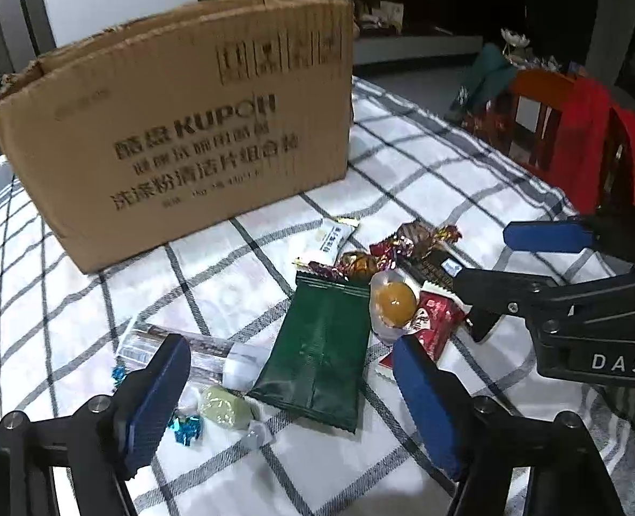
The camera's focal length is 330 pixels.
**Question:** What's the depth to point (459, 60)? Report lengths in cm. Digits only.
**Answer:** 263.4

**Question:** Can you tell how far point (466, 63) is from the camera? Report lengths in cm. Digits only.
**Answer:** 269.6

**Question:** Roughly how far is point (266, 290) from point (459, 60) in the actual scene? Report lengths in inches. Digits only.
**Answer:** 136.1

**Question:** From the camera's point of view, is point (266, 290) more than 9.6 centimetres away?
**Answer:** Yes

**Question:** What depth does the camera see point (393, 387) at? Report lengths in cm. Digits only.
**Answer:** 16.5

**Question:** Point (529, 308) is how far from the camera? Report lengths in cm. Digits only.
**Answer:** 10.9

